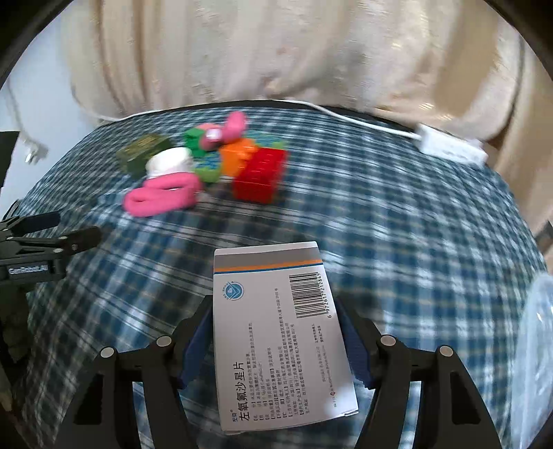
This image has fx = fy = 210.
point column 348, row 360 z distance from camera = 0.08 m
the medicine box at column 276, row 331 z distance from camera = 0.09 m
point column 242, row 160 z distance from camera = 0.19 m
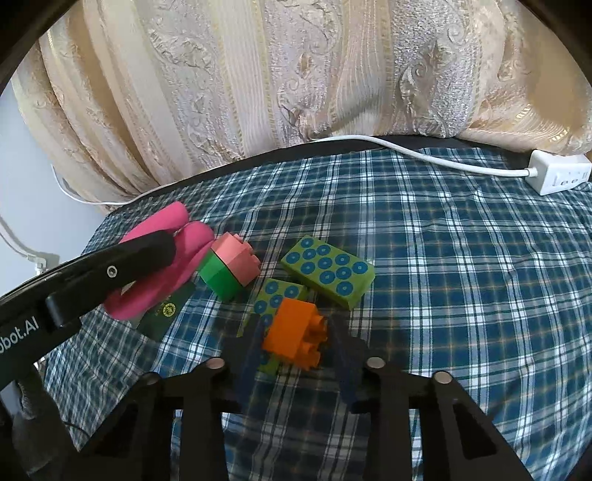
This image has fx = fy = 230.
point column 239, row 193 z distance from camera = 0.28 m
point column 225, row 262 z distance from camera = 0.16 m
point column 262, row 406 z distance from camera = 0.12 m
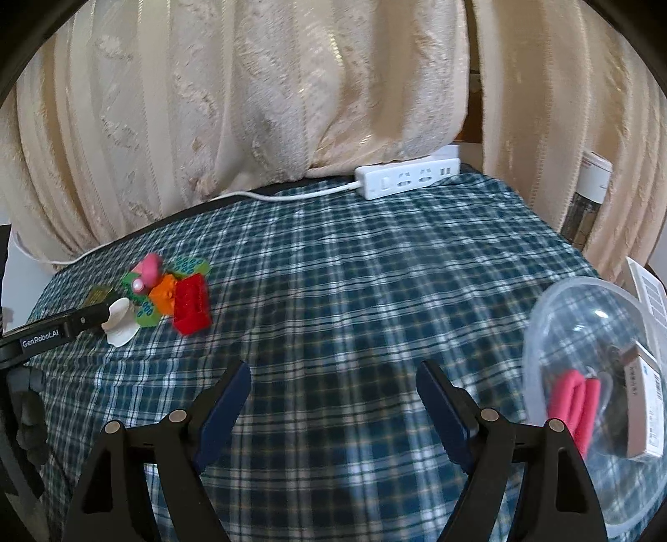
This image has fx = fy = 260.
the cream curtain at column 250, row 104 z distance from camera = 0.27 m
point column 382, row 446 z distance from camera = 0.13 m
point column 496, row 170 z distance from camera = 0.41 m
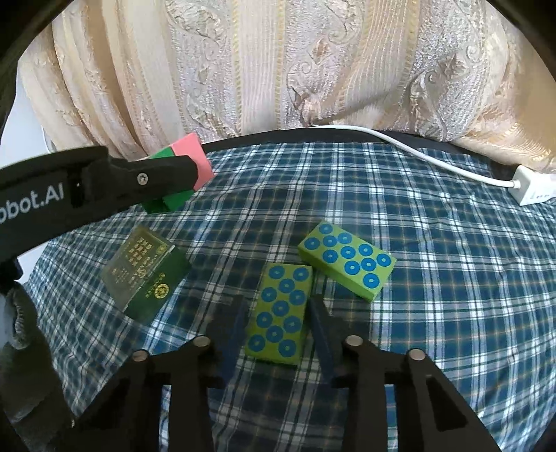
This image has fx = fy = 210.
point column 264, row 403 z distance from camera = 0.10 m
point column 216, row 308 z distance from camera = 0.14 m
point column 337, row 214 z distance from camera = 0.17 m
